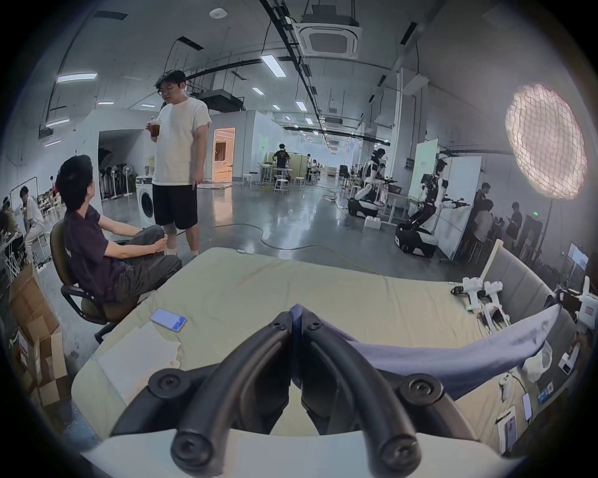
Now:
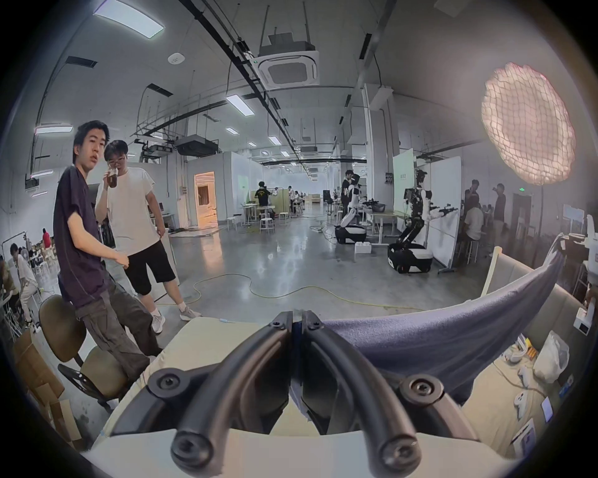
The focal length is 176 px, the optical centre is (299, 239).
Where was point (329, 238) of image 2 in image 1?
[341, 208]
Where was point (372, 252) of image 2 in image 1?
[381, 229]
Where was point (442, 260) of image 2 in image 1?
[445, 251]
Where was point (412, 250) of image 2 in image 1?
[419, 233]
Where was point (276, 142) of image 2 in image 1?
[302, 108]
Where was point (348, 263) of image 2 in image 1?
[357, 233]
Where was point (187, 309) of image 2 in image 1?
[198, 248]
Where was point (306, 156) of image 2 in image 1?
[330, 127]
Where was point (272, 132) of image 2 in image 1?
[300, 97]
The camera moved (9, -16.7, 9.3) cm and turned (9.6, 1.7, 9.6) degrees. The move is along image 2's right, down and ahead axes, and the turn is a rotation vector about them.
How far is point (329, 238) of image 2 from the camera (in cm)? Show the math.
Same point in image 1: (341, 208)
Lens distortion: small
Without the rotation = (341, 208) rotated by (-9.6, -1.7, -9.6) degrees = (332, 232)
Disparity in y = 232 - 238 = -6 px, too small to triangulate
Depth ~ 432.2 cm
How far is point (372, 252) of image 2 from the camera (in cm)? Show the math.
Same point in image 1: (381, 229)
Lens distortion: small
Without the rotation = (381, 229) rotated by (-9.6, -1.7, -9.6) degrees = (374, 245)
Disparity in y = 245 - 252 = -7 px, too small to triangulate
Depth ~ 319.2 cm
